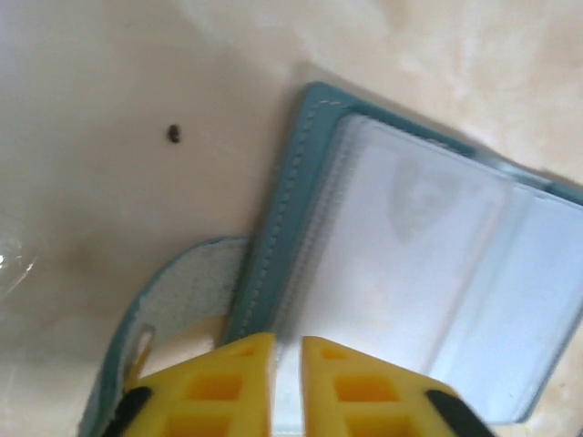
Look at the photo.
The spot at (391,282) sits 4 inches from the camera.
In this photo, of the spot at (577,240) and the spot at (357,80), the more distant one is the spot at (577,240).
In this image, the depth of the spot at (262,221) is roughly 4 inches.
